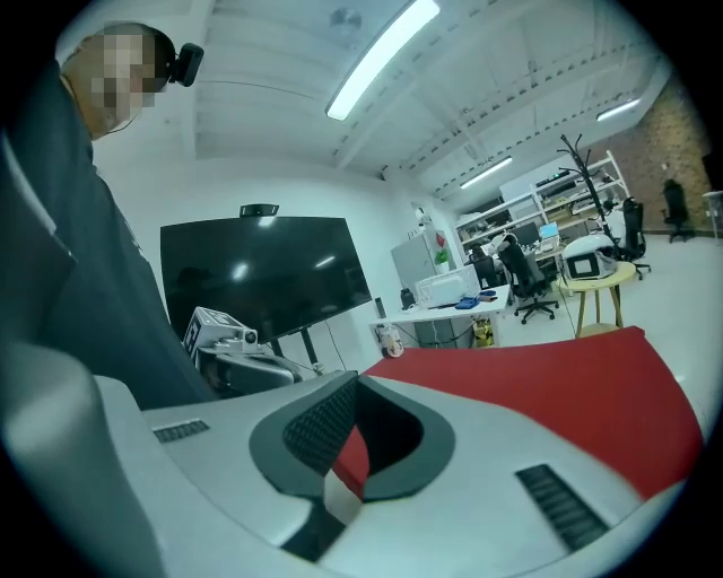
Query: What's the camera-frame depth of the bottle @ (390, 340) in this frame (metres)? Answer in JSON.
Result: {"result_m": 0.799}
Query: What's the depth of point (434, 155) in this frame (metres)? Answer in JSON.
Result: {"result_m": 2.274}
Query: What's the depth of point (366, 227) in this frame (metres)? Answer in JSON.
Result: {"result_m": 2.009}
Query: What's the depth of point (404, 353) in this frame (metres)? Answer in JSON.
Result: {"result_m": 0.812}
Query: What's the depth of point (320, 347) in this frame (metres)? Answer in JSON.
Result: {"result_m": 1.387}
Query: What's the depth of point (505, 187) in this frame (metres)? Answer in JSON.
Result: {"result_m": 3.334}
